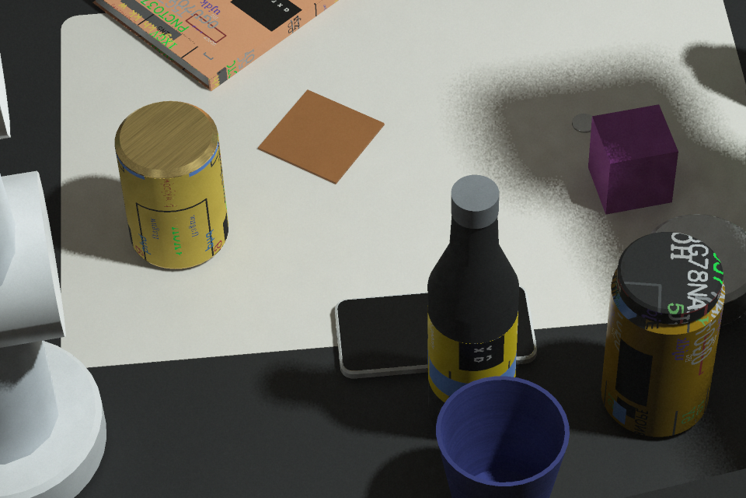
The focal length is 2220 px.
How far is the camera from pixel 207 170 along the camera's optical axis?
1.57m

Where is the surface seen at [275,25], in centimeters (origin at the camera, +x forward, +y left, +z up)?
(178.1, 7.8, 18.0)

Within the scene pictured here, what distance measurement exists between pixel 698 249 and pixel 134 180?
15.84 inches

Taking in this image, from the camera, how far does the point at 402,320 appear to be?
62.85 inches

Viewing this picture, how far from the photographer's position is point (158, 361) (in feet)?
5.21

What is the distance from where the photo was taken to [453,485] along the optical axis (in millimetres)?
1445

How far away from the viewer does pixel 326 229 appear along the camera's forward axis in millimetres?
1663

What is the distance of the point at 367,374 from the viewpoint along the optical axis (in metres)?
1.57

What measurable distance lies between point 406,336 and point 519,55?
0.987ft

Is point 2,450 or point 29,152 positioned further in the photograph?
point 29,152

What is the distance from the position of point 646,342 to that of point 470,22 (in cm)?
43.4

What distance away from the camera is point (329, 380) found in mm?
1575

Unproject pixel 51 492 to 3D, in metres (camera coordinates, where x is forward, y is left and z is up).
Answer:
(1.489, 0.216, -0.163)

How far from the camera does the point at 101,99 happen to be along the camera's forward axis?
1.75 m

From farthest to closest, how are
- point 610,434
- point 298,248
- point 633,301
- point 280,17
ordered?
point 280,17 > point 298,248 > point 610,434 > point 633,301

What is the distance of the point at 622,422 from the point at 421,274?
0.646 ft

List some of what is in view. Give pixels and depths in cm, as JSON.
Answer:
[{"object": "bottle", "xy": [471, 297], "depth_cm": 142.1}, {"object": "jar", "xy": [662, 334], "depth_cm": 144.1}]

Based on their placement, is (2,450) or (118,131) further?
(118,131)
